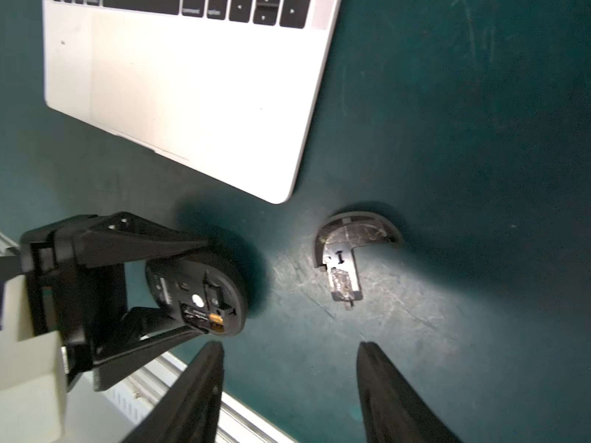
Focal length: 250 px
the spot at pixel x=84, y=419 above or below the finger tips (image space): Below.
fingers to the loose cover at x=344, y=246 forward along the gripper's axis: 7 centimetres.
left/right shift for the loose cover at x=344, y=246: Right: 4 centimetres.
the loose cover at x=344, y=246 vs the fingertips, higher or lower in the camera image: Higher.
